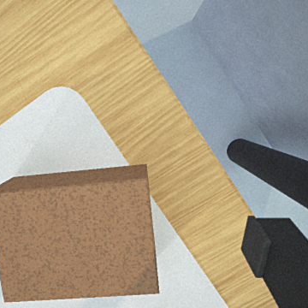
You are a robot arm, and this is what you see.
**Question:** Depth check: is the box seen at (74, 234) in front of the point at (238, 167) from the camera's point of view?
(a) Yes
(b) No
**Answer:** a

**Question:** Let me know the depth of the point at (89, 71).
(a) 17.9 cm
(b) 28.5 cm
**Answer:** a

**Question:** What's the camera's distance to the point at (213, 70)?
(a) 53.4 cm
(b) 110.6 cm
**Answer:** b

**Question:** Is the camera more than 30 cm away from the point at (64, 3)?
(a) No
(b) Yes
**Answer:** a

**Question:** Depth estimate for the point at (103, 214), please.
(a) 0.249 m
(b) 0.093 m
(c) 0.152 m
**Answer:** c

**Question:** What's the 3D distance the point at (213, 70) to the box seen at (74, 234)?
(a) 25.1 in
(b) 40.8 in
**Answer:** b

